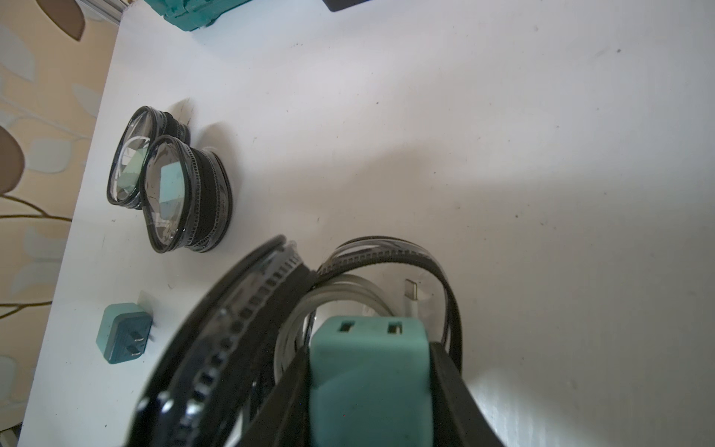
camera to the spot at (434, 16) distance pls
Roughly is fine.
Approx. 16 centimeters
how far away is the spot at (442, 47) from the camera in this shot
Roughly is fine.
Approx. 16 centimeters
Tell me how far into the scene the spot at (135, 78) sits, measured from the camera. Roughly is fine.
Approx. 40 centimeters
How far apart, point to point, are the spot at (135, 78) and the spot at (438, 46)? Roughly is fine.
Approx. 49 centimeters
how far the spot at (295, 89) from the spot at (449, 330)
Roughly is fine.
Approx. 21 centimeters
